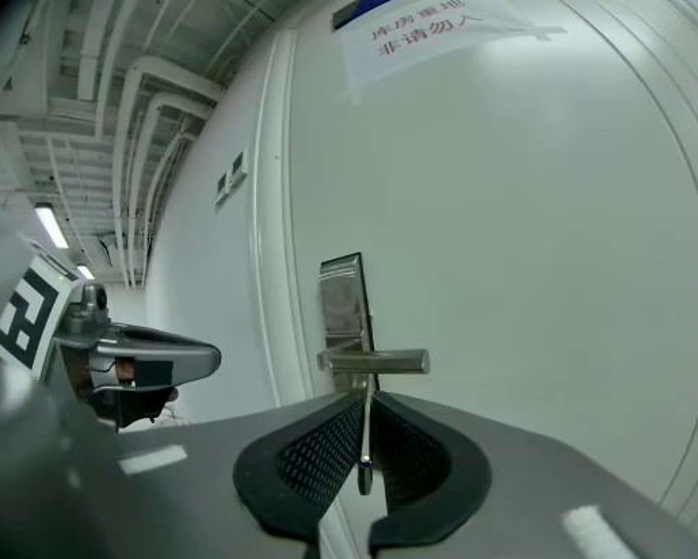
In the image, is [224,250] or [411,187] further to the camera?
[224,250]

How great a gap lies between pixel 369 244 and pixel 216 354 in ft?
0.676

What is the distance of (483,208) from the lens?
17.7cm

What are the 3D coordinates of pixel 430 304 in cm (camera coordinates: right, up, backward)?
(8.8, -2.7, -21.0)

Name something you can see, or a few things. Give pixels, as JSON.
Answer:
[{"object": "key", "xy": [363, 432]}]

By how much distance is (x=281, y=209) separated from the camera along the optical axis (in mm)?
369

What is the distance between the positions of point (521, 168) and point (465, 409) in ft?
0.869

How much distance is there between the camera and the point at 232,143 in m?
0.564

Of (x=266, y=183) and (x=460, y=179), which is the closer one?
(x=460, y=179)

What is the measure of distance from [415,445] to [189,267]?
103.9 cm

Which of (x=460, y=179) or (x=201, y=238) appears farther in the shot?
(x=201, y=238)

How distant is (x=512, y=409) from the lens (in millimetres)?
149

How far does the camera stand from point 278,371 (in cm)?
35.0

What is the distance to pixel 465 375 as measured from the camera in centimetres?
18.3

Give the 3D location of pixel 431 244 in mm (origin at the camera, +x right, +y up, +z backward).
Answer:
(89, 39, -210)

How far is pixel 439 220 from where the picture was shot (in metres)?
0.204

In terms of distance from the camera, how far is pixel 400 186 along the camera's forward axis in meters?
0.232

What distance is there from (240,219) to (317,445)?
0.527 meters
